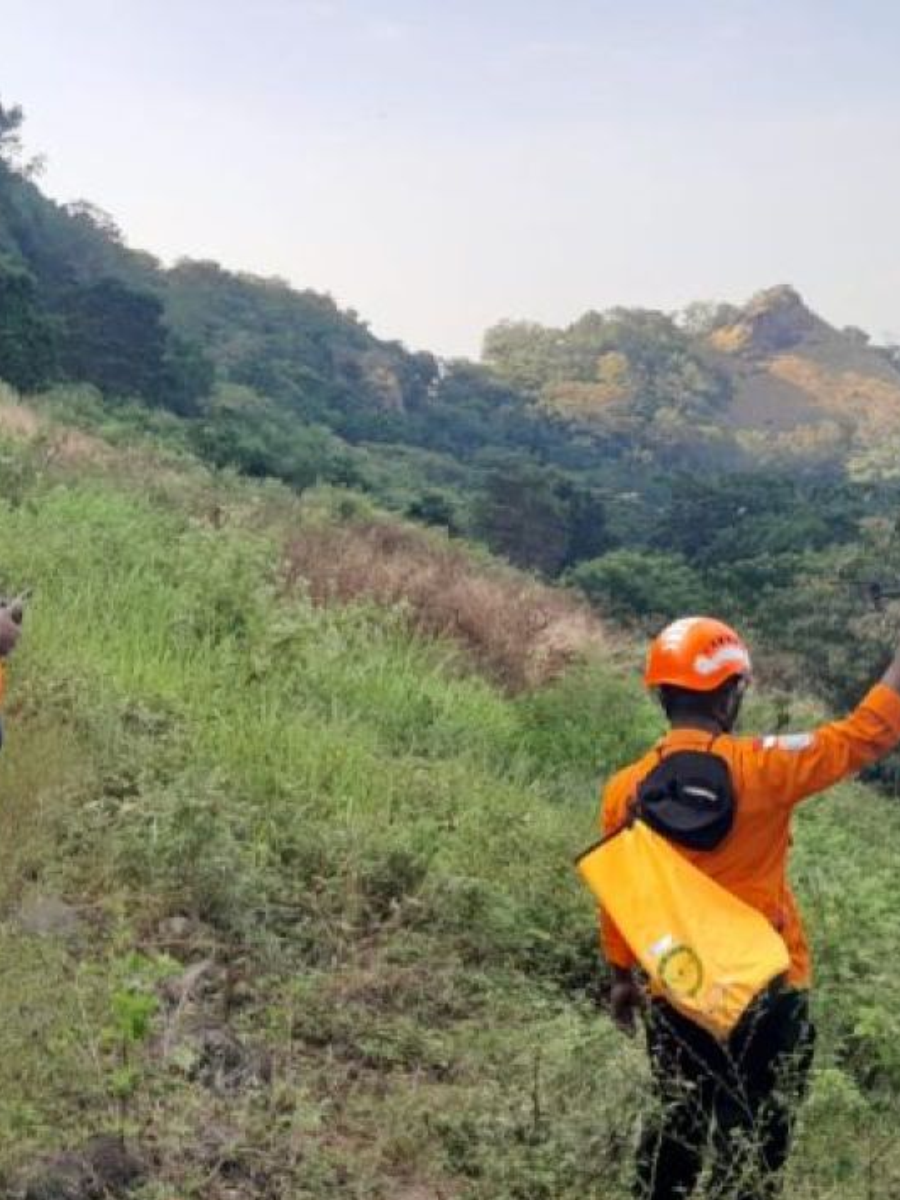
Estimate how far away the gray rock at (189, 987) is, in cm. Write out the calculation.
Endpoints: (163, 999), (224, 971)
Physical span ≈ 23.1 cm
Span in pixels = √((224 − 163)² + (999 − 971)²) = 67 px
Focal length ≈ 1660 px
Depth = focal length × physical span / span in pixels = 1660 × 23.1 / 67 = 572.3 cm
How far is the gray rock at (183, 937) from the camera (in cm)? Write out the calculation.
Endpoints: (156, 928), (218, 943)
Physical span ≈ 24.5 cm
Span in pixels = √((218 − 156)² + (943 − 928)²) = 64 px
Depth = focal length × physical span / span in pixels = 1660 × 24.5 / 64 = 635.5 cm
